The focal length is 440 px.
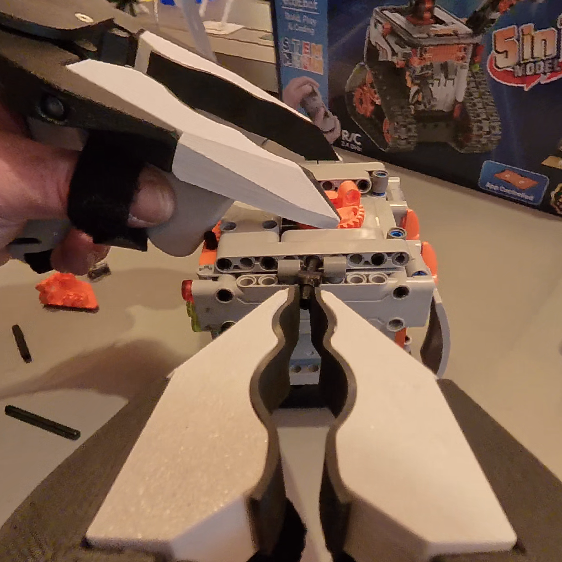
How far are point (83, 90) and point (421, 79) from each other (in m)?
0.307

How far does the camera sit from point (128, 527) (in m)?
0.062

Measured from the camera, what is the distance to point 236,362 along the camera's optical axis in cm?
9.7

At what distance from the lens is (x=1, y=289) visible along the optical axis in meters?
0.322

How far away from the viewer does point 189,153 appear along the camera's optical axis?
15.6cm

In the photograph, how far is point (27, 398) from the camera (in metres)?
0.248

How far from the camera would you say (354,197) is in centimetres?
19.2

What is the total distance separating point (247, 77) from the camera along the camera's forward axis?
648 mm

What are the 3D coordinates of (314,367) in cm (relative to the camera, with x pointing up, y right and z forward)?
(-3.9, 1.5, 18.6)

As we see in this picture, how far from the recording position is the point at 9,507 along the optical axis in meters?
0.200

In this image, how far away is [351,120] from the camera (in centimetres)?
44.3

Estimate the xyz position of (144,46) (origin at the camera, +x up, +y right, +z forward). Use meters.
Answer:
(0.094, -0.055, 0.202)

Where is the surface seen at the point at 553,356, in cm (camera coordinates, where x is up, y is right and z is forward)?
(-4.6, 16.2, 25.0)
